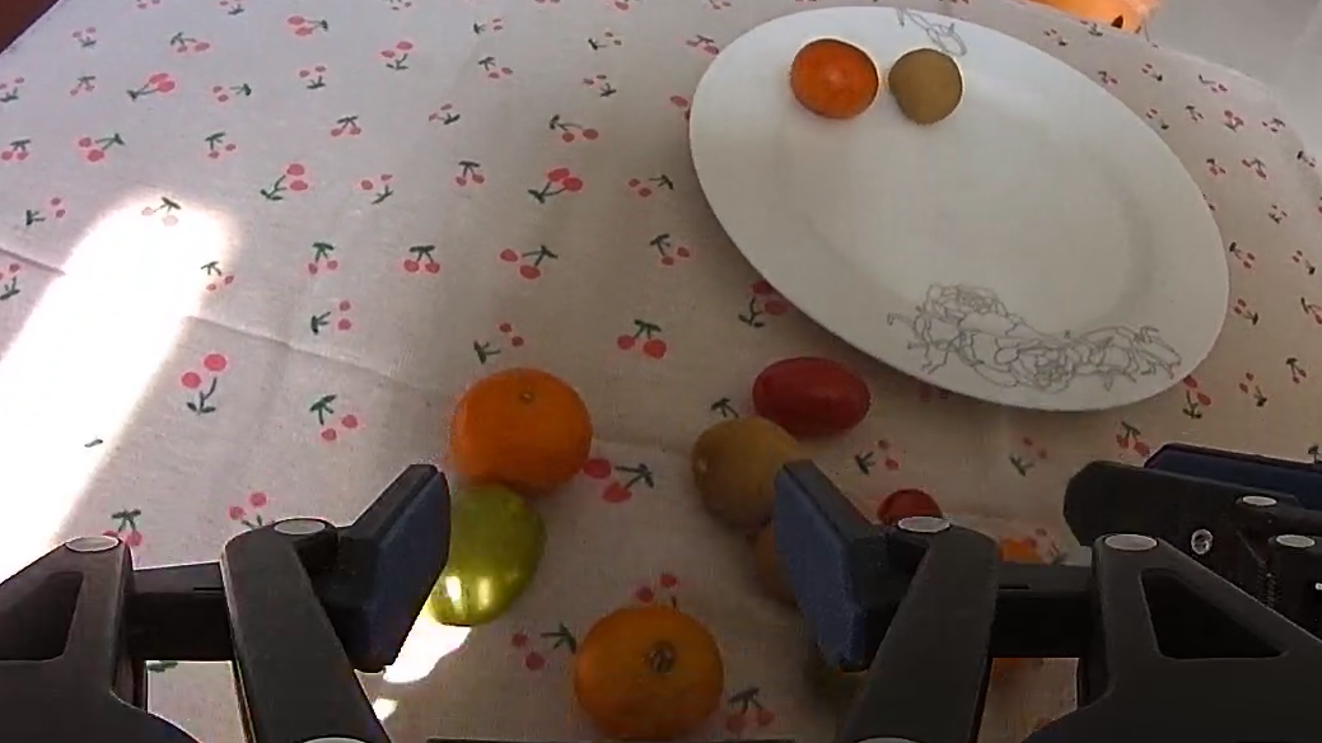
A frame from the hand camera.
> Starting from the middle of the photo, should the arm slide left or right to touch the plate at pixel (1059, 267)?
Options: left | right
right
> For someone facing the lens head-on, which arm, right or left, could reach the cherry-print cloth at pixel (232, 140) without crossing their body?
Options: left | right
right
